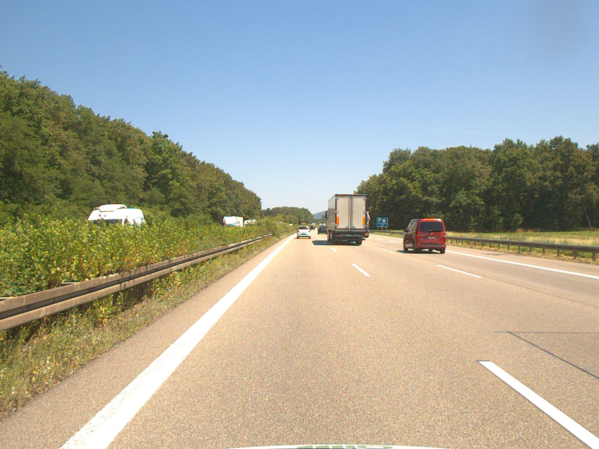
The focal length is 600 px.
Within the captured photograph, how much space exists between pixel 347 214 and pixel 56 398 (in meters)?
43.3

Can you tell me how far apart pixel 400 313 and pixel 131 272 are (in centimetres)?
472

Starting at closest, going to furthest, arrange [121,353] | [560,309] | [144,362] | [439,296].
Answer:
[144,362] → [121,353] → [560,309] → [439,296]

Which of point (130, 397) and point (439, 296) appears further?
point (439, 296)

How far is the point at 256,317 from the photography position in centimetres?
1005

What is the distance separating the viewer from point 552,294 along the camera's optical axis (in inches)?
540

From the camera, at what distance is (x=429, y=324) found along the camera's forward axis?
9.41 metres

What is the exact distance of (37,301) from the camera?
683 centimetres

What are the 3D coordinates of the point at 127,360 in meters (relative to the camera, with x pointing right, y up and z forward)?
(-1.93, -1.45, 6.82)

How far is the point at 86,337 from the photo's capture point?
677 centimetres

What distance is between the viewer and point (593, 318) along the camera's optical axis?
10168mm

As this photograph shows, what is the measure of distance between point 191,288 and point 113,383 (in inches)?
327

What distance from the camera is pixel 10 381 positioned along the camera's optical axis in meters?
5.58

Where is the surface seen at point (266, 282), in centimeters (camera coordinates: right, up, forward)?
(-87, -147, 1623)

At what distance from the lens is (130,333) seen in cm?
846

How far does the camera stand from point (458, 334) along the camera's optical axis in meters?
8.56

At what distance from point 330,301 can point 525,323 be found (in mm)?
4035

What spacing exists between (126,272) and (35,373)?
401 centimetres

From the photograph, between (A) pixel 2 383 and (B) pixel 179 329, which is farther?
(B) pixel 179 329

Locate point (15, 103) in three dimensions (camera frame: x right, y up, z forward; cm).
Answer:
(-3506, 1422, 7542)

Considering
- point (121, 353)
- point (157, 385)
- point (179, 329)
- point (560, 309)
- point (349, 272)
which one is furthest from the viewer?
point (349, 272)

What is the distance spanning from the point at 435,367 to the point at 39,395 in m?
3.95

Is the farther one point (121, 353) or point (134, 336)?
point (134, 336)
